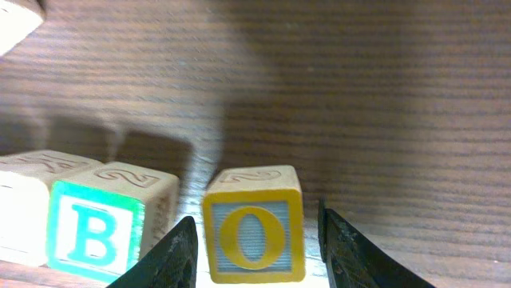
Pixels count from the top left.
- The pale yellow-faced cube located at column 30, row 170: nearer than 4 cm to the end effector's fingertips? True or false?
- False
